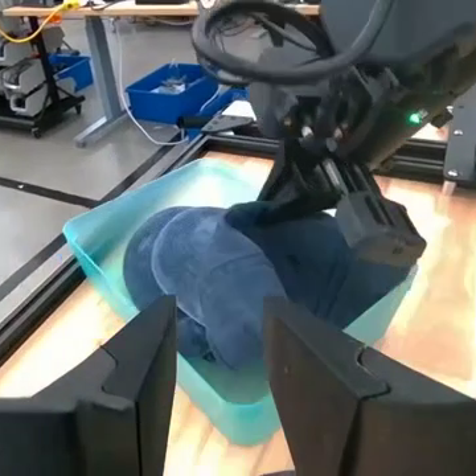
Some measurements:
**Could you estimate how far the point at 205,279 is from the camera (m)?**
Roughly 0.295 meters from the viewpoint.

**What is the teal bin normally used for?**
Holding or storing items

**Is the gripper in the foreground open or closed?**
It is open, with a gap between its two fingers.

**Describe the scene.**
A black robot arm reaches into a teal bin holding dark blue fabric on a light wooden surface. The black fingers of another gripper are in the foreground. Behind them are a grey floor, blue bins and a table.

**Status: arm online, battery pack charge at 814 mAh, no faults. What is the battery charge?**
814 mAh

